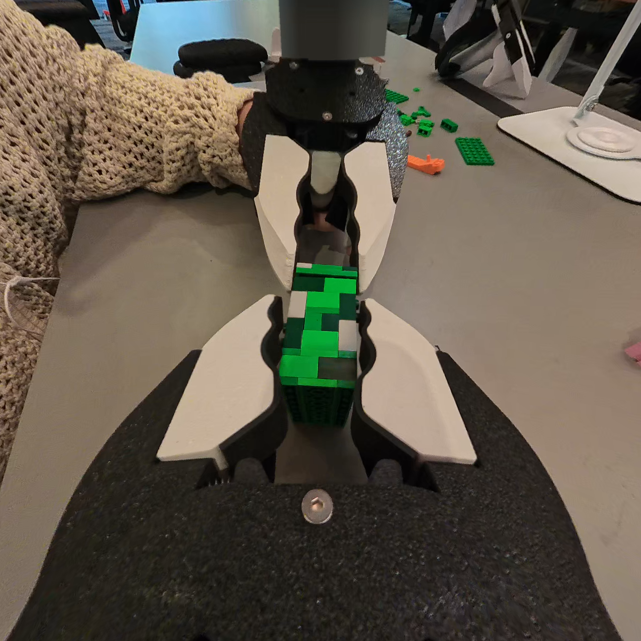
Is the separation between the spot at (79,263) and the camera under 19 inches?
Yes.

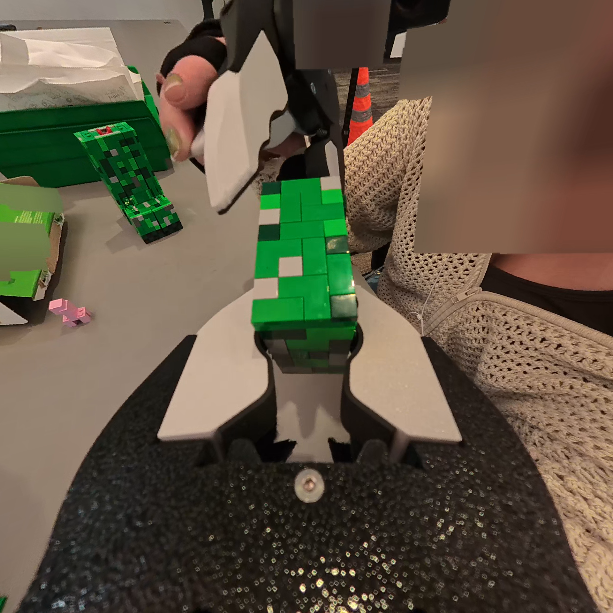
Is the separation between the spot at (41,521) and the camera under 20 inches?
Yes.

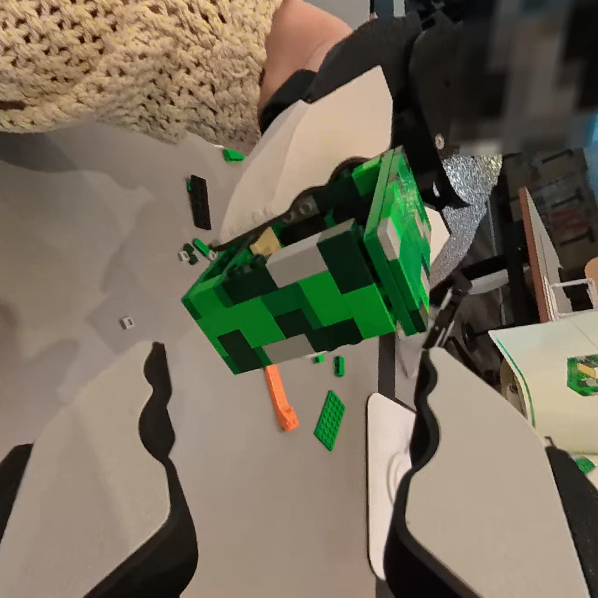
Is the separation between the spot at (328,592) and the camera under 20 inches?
Yes.

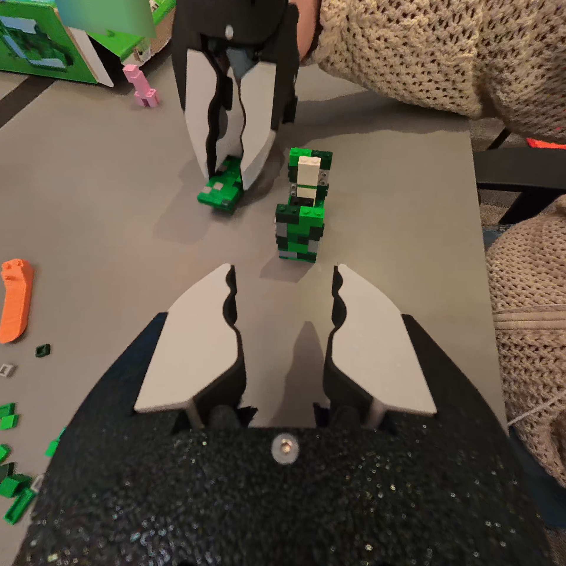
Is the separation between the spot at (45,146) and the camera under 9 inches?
No.

